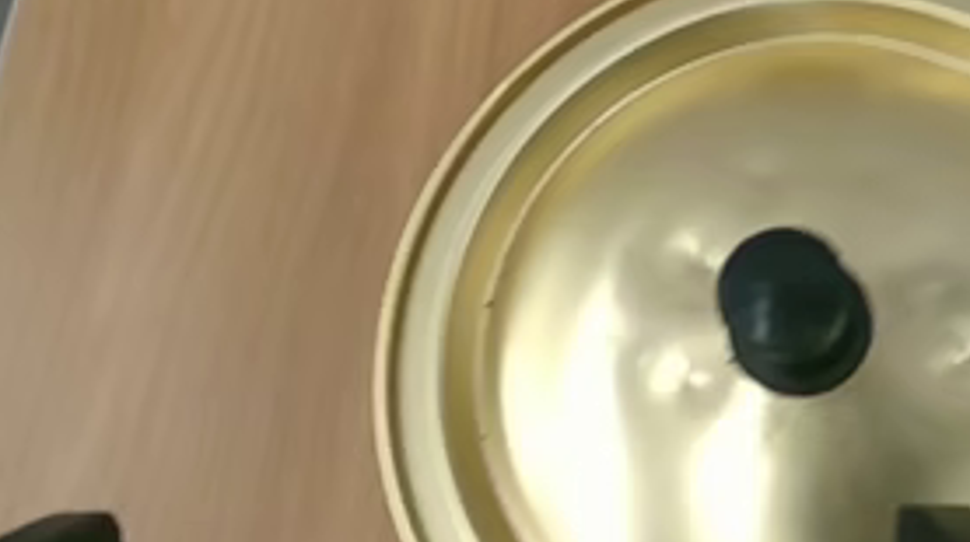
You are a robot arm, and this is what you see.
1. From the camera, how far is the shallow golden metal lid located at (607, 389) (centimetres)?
The shallow golden metal lid located at (607, 389) sits about 26.9 cm away.
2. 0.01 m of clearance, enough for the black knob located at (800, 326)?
no
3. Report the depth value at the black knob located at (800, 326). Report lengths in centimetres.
Depth: 23.7 cm.
